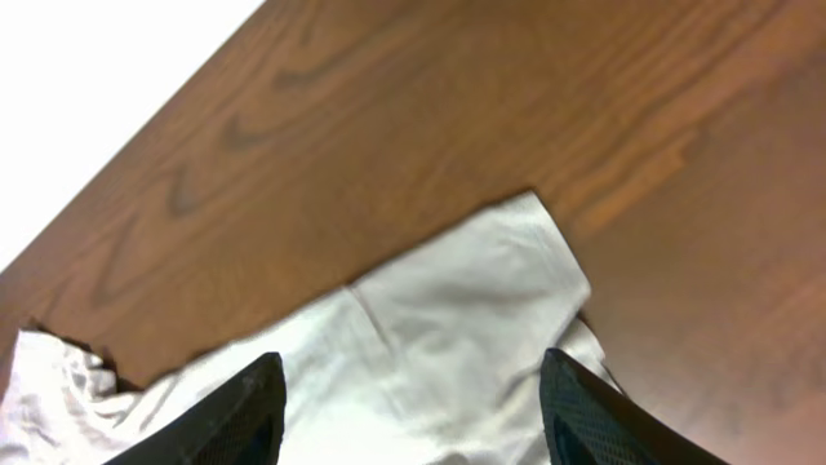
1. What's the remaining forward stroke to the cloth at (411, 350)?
21.3 centimetres.
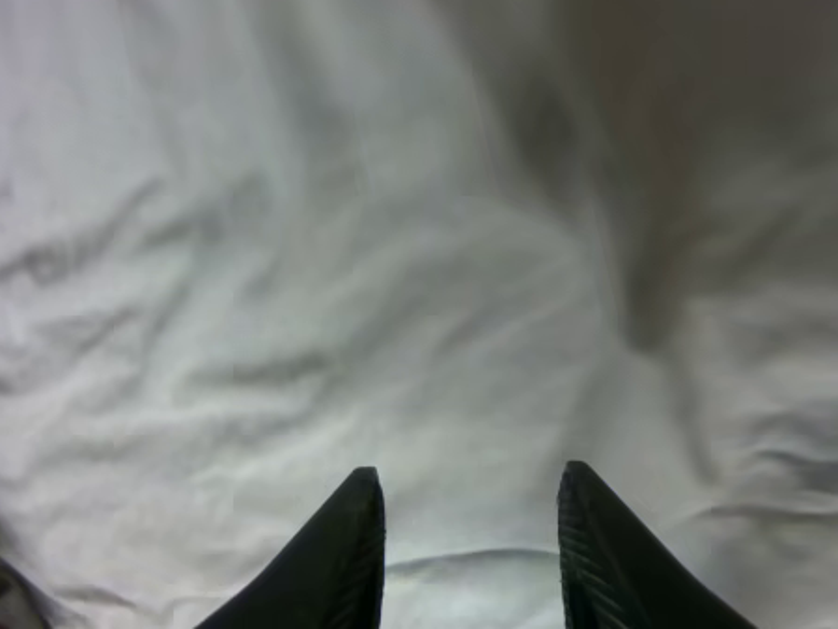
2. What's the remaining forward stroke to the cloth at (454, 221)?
6.2 centimetres.
